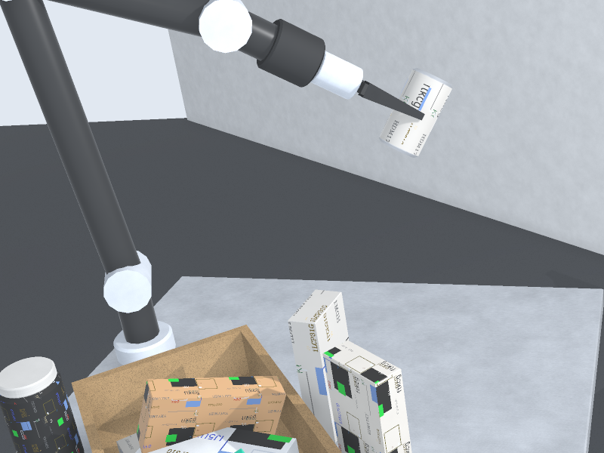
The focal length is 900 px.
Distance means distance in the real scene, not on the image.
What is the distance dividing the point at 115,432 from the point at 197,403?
0.230 metres

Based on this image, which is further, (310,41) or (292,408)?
(310,41)

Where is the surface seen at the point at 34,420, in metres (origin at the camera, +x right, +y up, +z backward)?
(-0.337, -0.245, -1.128)

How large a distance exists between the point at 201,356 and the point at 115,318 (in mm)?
2370

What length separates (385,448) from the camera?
1002mm

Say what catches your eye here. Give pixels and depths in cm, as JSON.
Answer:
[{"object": "box", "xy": [207, 408], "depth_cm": 108.0}, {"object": "jar", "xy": [38, 408], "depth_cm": 112.4}]

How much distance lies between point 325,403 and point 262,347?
0.157 m

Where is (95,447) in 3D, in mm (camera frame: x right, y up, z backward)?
(-253, -270, -1098)

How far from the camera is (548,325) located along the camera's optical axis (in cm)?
133.0

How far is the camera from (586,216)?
11.291 feet

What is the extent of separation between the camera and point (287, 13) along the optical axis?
15.134 feet

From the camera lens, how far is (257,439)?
3.531ft

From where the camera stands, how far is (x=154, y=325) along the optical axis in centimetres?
140.3

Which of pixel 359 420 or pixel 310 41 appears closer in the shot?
pixel 359 420

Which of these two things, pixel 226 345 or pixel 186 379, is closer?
pixel 186 379

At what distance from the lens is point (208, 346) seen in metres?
1.290

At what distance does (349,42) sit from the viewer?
4.269 meters

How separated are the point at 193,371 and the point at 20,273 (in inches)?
120.45
